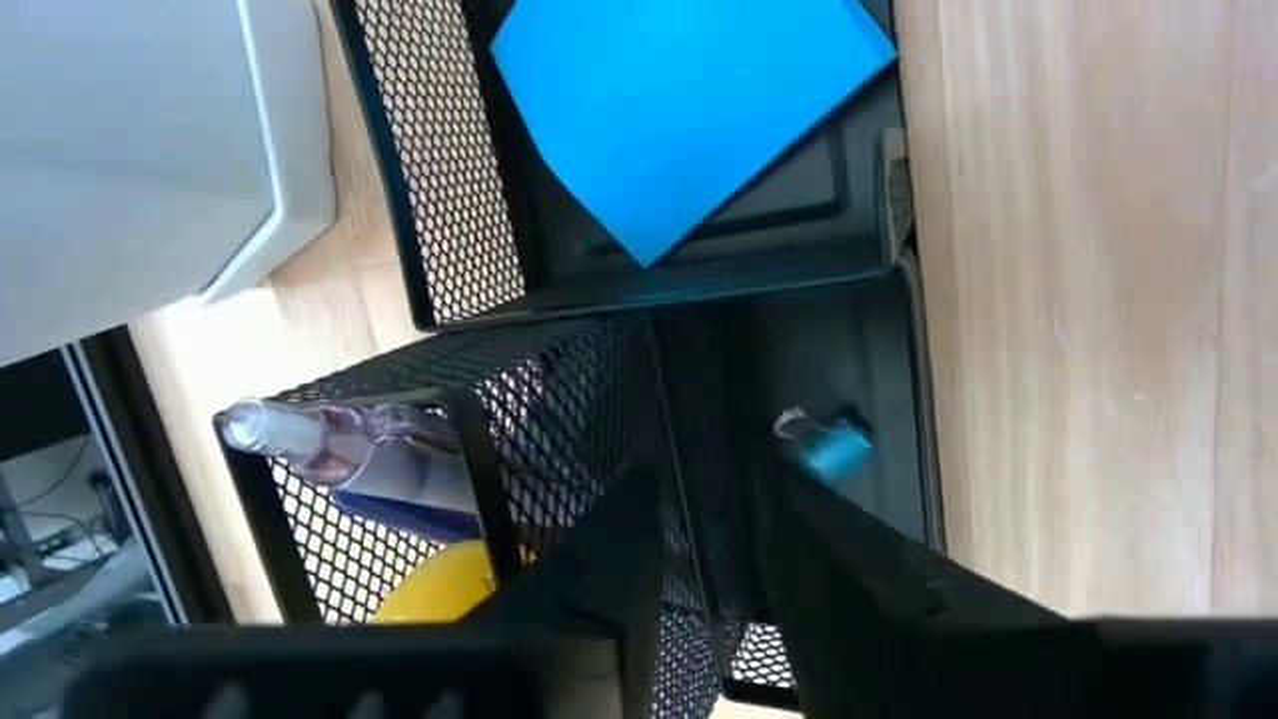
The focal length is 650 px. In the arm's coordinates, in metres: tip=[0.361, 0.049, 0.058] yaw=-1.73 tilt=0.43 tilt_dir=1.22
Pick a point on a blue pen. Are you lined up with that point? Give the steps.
Blue pen: pixel (823, 444)
Going straight down, the gripper lands at: (786, 379)
Gap right in the image ≈ 0.011 m
Gap up in the image ≈ -0.017 m
Image right, in the arm's axes = (cos(yaw), sin(yaw)) = (cos(-1.73), sin(-1.73)) = (-0.159, -0.987)
Image up, in the arm's axes = (-sin(yaw), cos(yaw)) = (0.987, -0.159)
Move = gap right × image right + gap up × image up = 0.011 × (-0.159, -0.987) + (-0.017) × (0.987, -0.159) = (-0.019, -0.008) m
Goal = tip + move = (0.361, 0.049) + (-0.019, -0.008) = (0.342, 0.041) m
Length of the move = √((-0.019)² + (-0.008)²) = 0.021 m
Lined up (within 0.02 m)? 0.021 ≥ 0.02, so no
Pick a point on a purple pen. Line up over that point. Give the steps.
Purple pen: pixel (350, 444)
Going straight down, the gripper lands at: (786, 379)
Gap right in the image ≈ -0.031 m
Gap up in the image ≈ 0.017 m, after correcting for the viewing angle (in raw pixels, the point is below the landing spot)
Image right, in the arm's axes = (cos(yaw), sin(yaw)) = (cos(-1.73), sin(-1.73)) = (-0.159, -0.987)
Image up, in the arm's axes = (-sin(yaw), cos(yaw)) = (0.987, -0.159)
Move = gap right × image right + gap up × image up = -0.031 × (-0.159, -0.987) + 0.017 × (0.987, -0.159) = (0.022, 0.028) m
Goal = tip + move = (0.361, 0.049) + (0.022, 0.028) = (0.383, 0.077) m
Length of the move = √(0.022² + 0.028²) = 0.036 m
Lined up before the move (within 0.02 m)? 0.036 ≥ 0.02, so no
